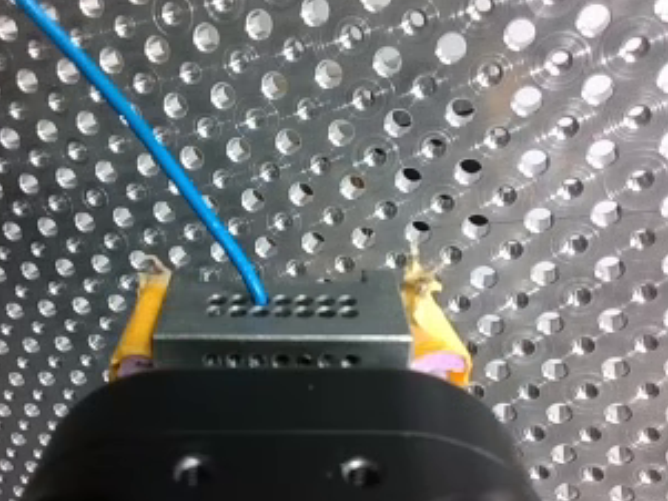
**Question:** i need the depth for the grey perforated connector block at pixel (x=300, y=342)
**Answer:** 11.0 cm.

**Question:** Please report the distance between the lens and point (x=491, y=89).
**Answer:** 21.5 cm.

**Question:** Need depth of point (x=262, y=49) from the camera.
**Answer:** 22.6 cm.

